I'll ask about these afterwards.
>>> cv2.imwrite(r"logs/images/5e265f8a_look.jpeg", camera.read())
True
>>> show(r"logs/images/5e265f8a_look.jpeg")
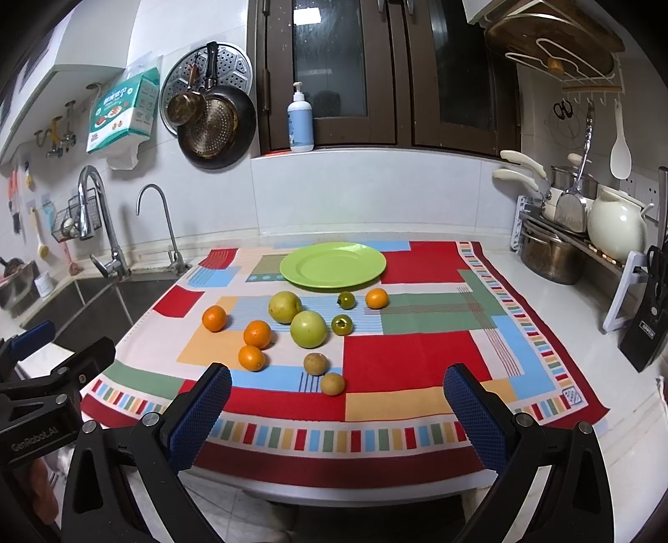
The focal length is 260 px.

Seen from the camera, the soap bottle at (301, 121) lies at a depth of fifty-two centimetres.
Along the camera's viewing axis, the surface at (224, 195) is sixty centimetres out.
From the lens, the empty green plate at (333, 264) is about fifty-five centimetres away.
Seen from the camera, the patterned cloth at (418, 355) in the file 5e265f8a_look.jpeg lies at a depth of thirty-one centimetres.
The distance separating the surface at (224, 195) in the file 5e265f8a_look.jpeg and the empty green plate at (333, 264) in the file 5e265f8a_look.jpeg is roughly thirty-five centimetres.
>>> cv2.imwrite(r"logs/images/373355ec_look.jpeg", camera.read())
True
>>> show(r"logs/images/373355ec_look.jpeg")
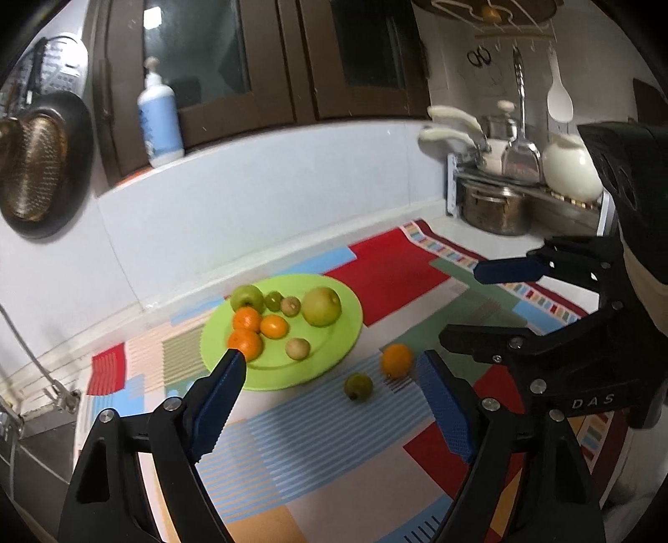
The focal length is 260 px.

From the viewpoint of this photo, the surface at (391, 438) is nineteen centimetres away.
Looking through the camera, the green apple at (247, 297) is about thirty-four centimetres away.
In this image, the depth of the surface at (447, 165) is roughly fifty-three centimetres.
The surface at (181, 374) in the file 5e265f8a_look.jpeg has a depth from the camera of twenty-nine centimetres.
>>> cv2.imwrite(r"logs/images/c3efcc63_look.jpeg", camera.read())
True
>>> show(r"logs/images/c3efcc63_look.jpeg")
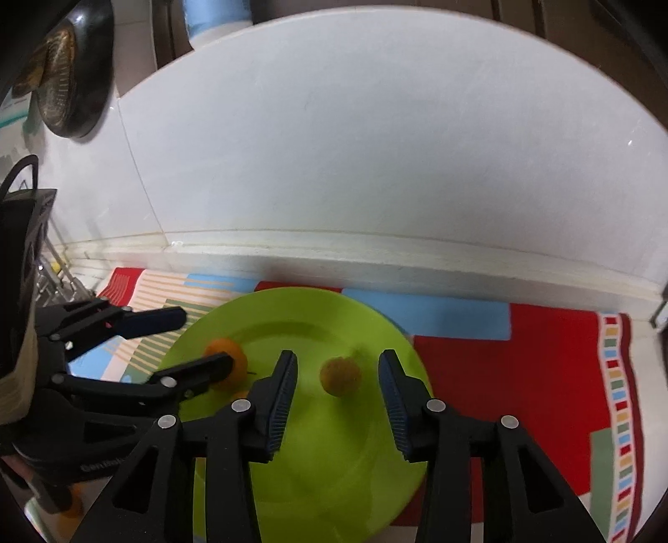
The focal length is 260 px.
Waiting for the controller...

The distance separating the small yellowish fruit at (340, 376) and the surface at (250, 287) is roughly fourteen centimetres.
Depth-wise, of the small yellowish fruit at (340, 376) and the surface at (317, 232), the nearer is the small yellowish fruit at (340, 376).
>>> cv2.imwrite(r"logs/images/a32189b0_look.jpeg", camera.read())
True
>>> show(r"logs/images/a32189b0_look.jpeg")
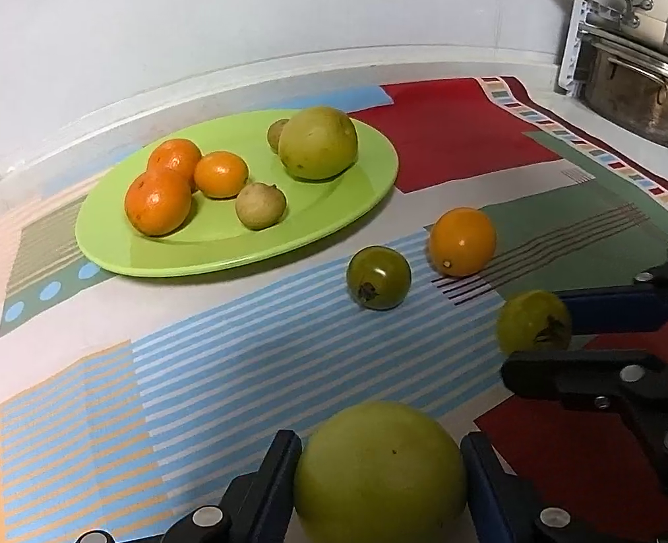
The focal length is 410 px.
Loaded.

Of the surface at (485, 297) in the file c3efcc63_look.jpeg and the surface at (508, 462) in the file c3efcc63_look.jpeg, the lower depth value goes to the surface at (508, 462) in the file c3efcc63_look.jpeg.
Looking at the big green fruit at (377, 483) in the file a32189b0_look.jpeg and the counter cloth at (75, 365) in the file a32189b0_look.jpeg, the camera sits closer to the big green fruit.
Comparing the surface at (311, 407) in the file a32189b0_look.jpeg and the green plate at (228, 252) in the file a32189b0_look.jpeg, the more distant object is the green plate at (228, 252) in the file a32189b0_look.jpeg.
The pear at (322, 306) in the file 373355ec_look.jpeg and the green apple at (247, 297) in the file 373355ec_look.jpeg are eleven centimetres apart.
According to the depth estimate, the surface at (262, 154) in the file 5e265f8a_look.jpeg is sixty-one centimetres from the camera.
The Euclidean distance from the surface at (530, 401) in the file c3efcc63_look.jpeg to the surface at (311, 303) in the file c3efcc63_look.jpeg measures twenty centimetres.
